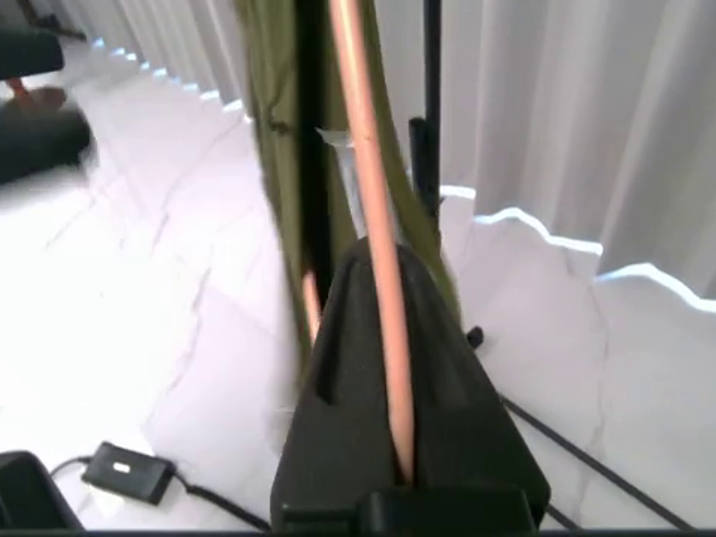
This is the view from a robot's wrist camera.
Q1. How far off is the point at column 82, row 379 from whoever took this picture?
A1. 133.9 cm, roughly.

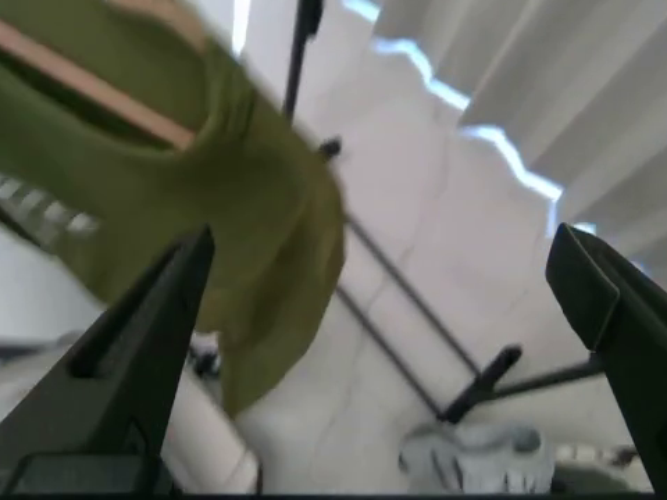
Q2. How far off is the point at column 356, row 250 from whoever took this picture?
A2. 114.0 cm, roughly.

